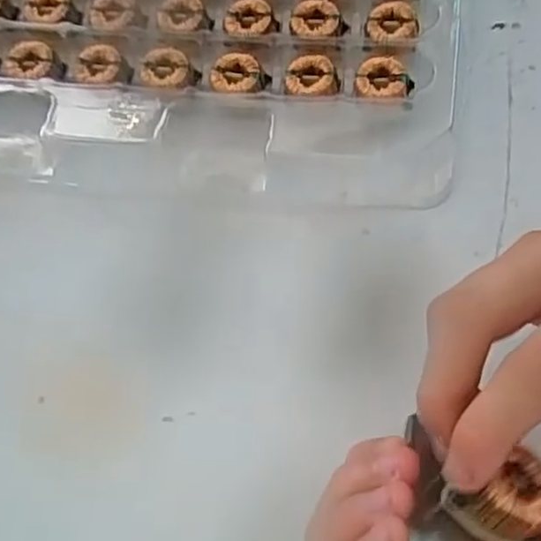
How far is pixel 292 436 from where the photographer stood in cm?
31.6

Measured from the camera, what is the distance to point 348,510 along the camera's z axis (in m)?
0.20

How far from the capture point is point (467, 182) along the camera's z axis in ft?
1.08

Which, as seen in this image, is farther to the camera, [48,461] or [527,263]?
[48,461]

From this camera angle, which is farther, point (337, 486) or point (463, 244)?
point (463, 244)

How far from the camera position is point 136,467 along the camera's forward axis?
1.054 feet

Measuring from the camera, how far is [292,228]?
13.52 inches

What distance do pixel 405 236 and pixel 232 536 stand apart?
159 millimetres

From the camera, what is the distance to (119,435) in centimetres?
32.6

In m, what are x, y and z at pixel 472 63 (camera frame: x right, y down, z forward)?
(0.110, -0.113, 0.350)

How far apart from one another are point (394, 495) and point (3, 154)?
28.0 cm

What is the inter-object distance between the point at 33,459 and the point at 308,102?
0.701ft

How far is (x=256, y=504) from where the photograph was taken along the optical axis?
312 millimetres

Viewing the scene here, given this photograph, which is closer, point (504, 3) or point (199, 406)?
point (199, 406)

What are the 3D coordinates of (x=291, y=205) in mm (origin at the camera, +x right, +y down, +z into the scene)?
(12, -34, 346)

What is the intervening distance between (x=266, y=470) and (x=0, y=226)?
0.19 m

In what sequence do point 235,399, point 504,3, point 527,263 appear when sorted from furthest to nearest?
point 504,3, point 235,399, point 527,263

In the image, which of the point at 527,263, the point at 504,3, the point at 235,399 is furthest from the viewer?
the point at 504,3

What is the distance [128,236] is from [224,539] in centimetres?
15.2

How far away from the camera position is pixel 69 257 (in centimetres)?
35.4

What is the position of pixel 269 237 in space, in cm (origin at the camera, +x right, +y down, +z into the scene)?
(0.0, -1.7, 34.3)

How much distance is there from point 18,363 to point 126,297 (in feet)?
0.19

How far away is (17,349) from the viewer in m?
0.35
